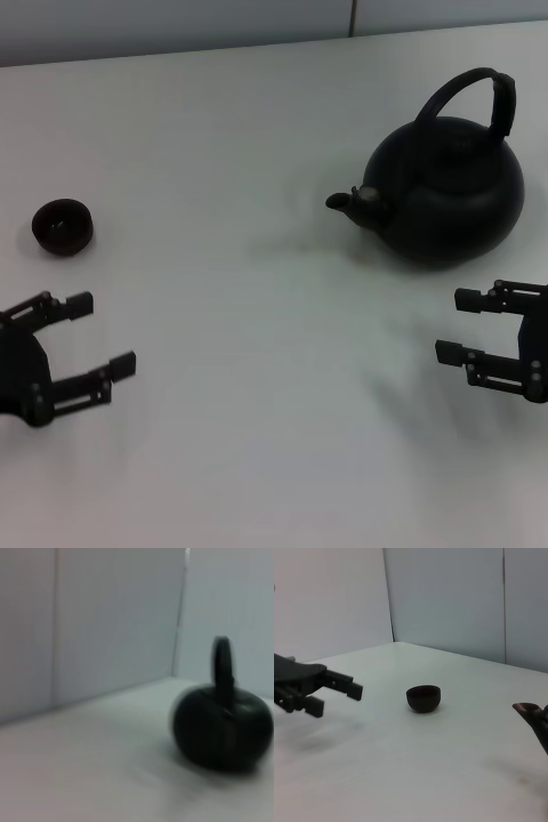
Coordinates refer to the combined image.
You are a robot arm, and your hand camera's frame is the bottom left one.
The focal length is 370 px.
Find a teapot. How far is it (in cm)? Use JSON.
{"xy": [222, 727], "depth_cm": 41.4}
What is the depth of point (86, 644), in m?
0.618
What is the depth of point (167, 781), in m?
0.412
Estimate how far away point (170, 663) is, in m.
0.915
